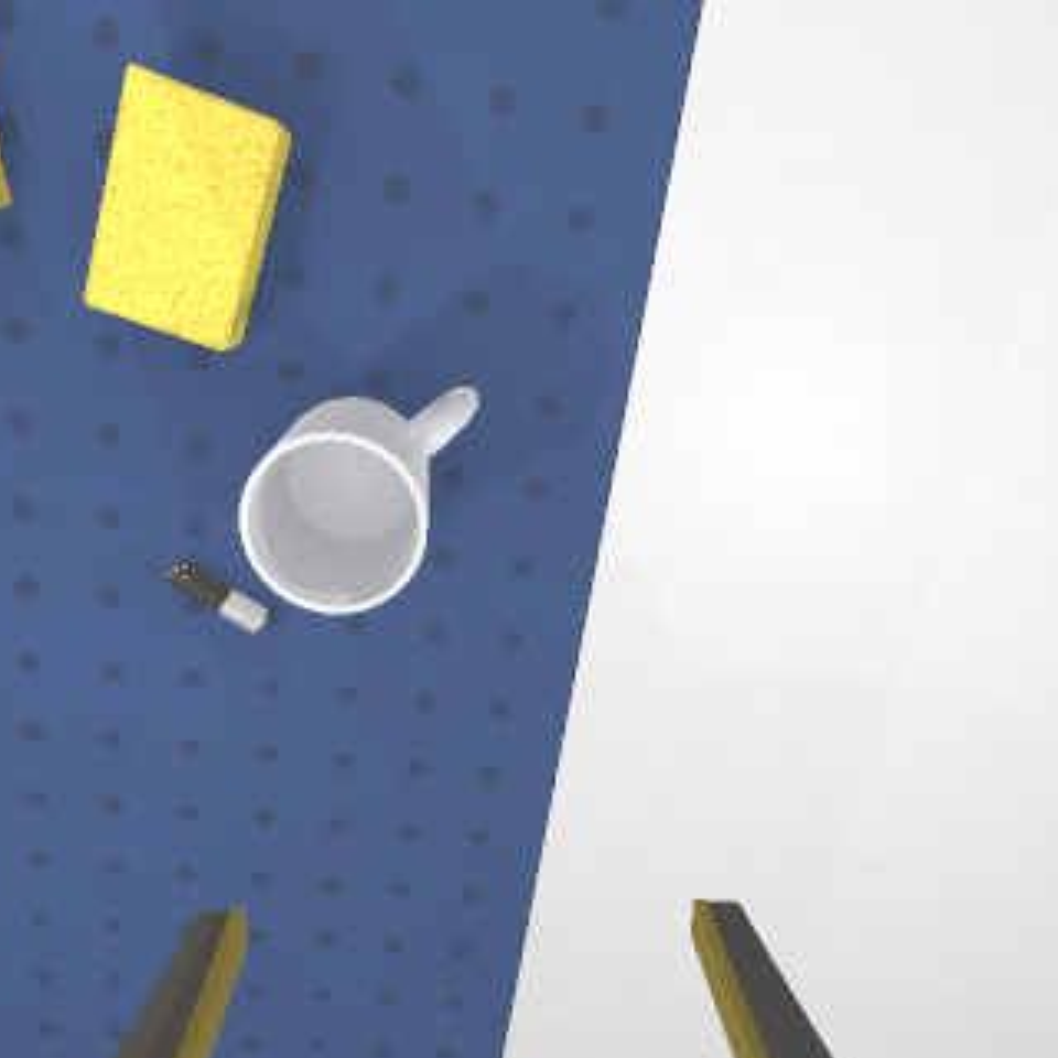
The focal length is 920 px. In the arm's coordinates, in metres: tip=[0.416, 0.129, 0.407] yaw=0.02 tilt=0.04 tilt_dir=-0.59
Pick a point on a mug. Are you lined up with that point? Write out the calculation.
Mug: at (348, 500)
Going straight down, the gripper lands at: (447, 515)
Error right in the image ≈ -0.049 m
Error up in the image ≈ 0.009 m
Image right, in the arm's axes = (cos(yaw), sin(yaw)) = (cos(0.02), sin(0.02)) = (1.000, 0.020)
Image up, in the arm's axes = (-sin(yaw), cos(yaw)) = (-0.020, 1.000)
Move = error right · image right + error up · image up = -0.049 · (1.000, 0.020) + 0.009 · (-0.020, 1.000) = (-0.049, 0.008) m
New position = tip + move = (0.416, 0.129) + (-0.049, 0.008) = (0.367, 0.137) m
Distance to move = √((-0.049)² + 0.008²) = 0.050 m
Lined up (within 0.02 m)? 0.050 ≥ 0.02, so no
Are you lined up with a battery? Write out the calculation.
Battery: at (216, 596)
Going straight down, the gripper lands at: (447, 515)
Error right in the image ≈ -0.116 m
Error up in the image ≈ -0.036 m
Image right, in the arm's axes = (cos(yaw), sin(yaw)) = (cos(0.02), sin(0.02)) = (1.000, 0.020)
Image up, in the arm's axes = (-sin(yaw), cos(yaw)) = (-0.020, 1.000)
Move = error right · image right + error up · image up = -0.116 · (1.000, 0.020) + (-0.036) · (-0.020, 1.000) = (-0.115, -0.038) m
New position = tip + move = (0.416, 0.129) + (-0.115, -0.038) = (0.301, 0.091) m
Distance to move = √((-0.115)² + (-0.038)²) = 0.121 m
Lined up (within 0.02 m)? 0.121 ≥ 0.02, so no
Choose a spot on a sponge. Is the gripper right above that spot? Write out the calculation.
Sponge: at (186, 209)
Going straight down, the gripper lands at: (447, 515)
Error right in the image ≈ -0.103 m
Error up in the image ≈ 0.137 m
Image right, in the arm's axes = (cos(yaw), sin(yaw)) = (cos(0.02), sin(0.02)) = (1.000, 0.020)
Image up, in the arm's axes = (-sin(yaw), cos(yaw)) = (-0.020, 1.000)
Move = error right · image right + error up · image up = -0.103 · (1.000, 0.020) + 0.137 · (-0.020, 1.000) = (-0.106, 0.135) m
New position = tip + move = (0.416, 0.129) + (-0.106, 0.135) = (0.310, 0.264) m
Distance to move = √((-0.106)² + 0.135²) = 0.172 m
Lined up (within 0.02 m)? 0.172 ≥ 0.02, so no
